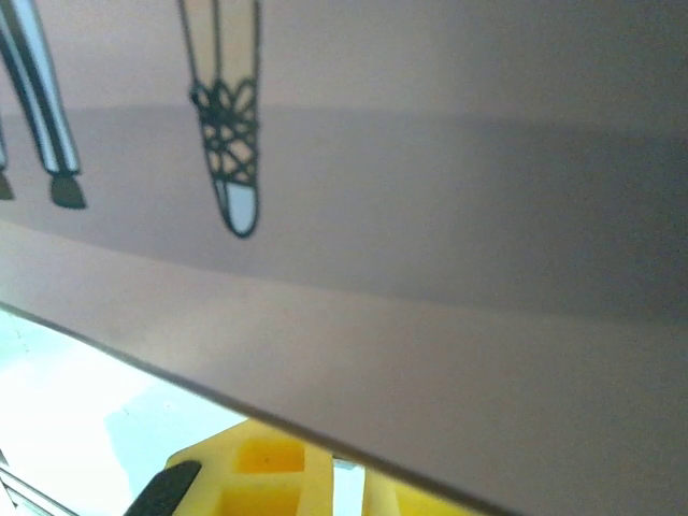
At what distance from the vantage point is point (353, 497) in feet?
0.567

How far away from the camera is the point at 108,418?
11.12 inches

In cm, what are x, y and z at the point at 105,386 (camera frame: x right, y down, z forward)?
(-14.9, 8.1, 26.5)

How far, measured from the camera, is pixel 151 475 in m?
0.279

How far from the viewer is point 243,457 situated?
6.6 centimetres

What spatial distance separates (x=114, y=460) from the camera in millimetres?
305

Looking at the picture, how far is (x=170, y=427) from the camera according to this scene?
9.33 inches

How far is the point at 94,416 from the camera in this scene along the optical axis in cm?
29.4

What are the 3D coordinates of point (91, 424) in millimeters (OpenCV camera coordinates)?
(-180, 120, 301)

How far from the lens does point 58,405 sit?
324 millimetres

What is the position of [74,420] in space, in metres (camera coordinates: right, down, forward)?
(-0.203, 0.124, 0.317)

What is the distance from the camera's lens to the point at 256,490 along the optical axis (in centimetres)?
5.9
